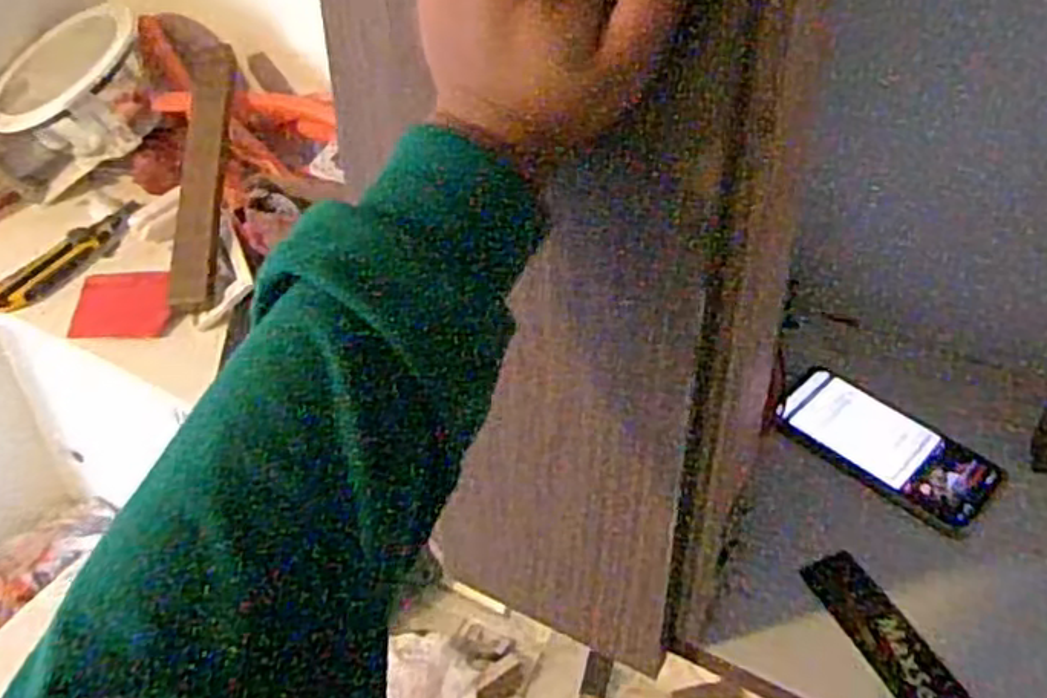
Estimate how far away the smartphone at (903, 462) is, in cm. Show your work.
Edge pixels: (788, 389), (985, 508)
True size across the line of sight ~ 17.8 cm
Size in pixels = sqrt((985 - 788)**2 + (508 - 389)**2) = 230 px
Focal length ~ 910 px
Distance from the camera = focal length * true size / size in pixels = 910 * 17.8 / 230 = 70.4 cm
